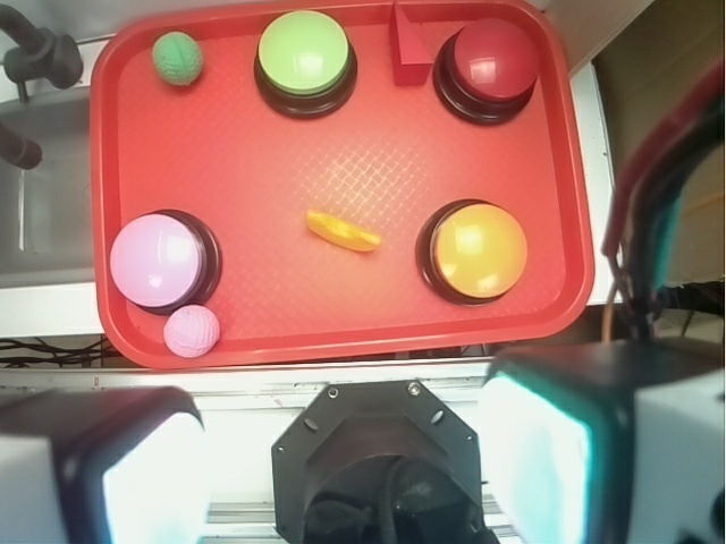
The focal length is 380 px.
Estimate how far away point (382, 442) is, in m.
0.229
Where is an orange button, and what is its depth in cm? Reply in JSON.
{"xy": [480, 249], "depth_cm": 28.1}
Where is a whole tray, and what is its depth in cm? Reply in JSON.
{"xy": [340, 312], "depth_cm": 31.3}
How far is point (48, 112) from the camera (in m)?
0.321
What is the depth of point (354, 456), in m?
0.219
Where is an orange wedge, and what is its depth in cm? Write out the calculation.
Position in the image: (343, 231)
Edge pixels: (307, 218), (376, 247)
Span in the image = sqrt((376 - 307)^2 + (247 - 218)^2) = 75 px
Actual span: about 5.8 cm
Depth = focal length * actual span / span in the image = 380 * 5.8 / 75 = 29.4 cm
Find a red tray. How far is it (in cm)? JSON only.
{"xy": [573, 193], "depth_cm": 31.2}
